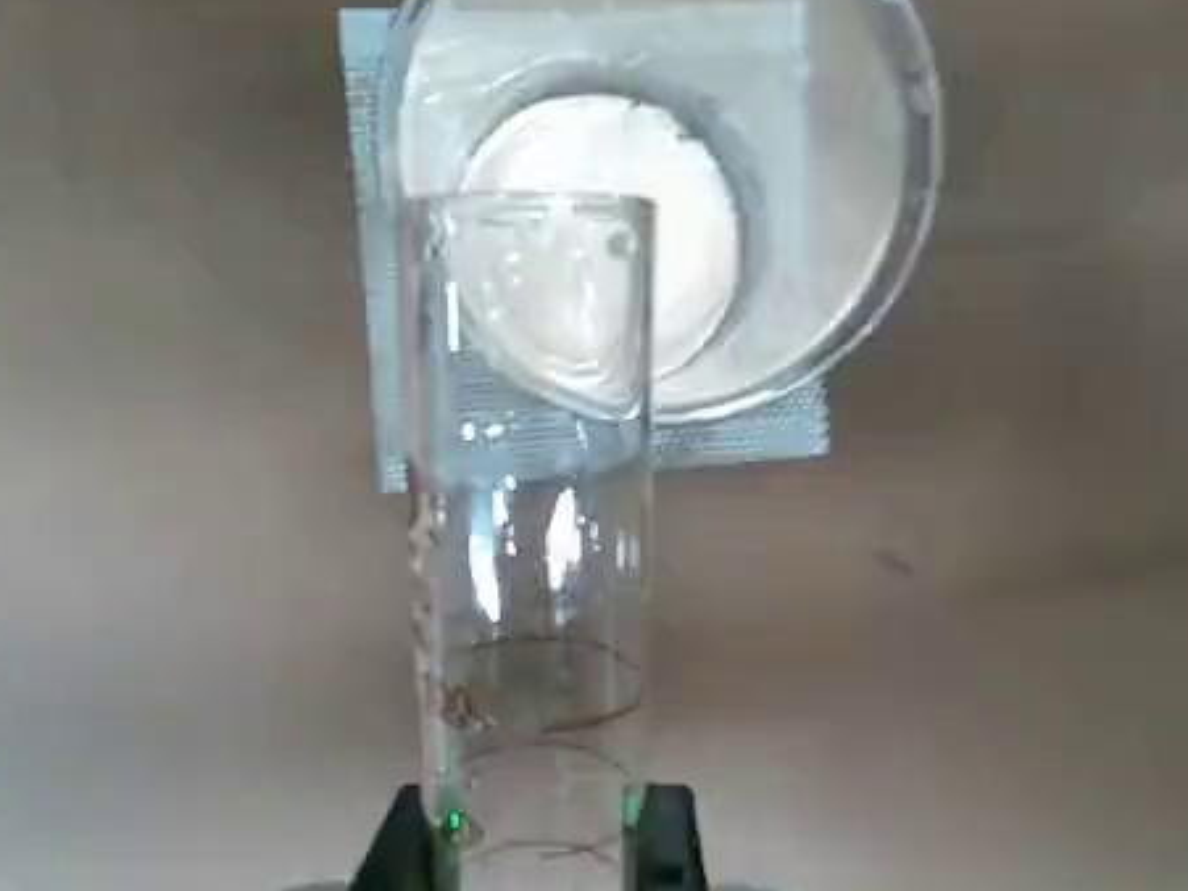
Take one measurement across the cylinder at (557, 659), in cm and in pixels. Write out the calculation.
True size ≈ 2.9 cm
Opposite edges: (414, 659), (644, 659)
Apparent size = 644 - 414 = 230 px
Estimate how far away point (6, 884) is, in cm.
41.7
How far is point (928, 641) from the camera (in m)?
0.439
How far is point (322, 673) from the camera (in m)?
0.418
